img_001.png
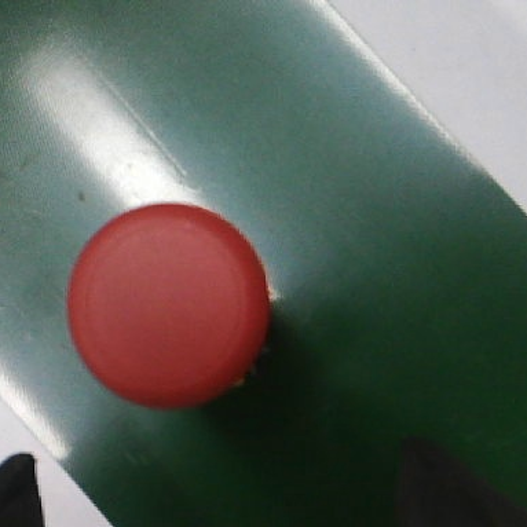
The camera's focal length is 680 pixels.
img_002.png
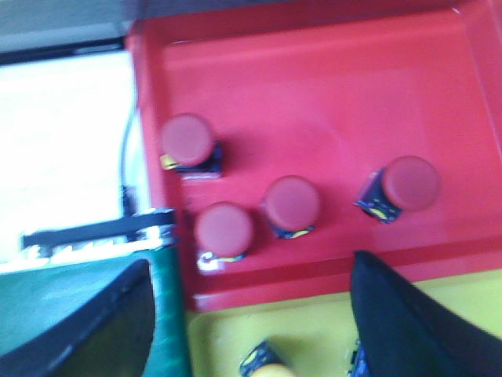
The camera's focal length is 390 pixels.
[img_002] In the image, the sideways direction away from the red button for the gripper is left.
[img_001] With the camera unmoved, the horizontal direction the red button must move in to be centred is right.
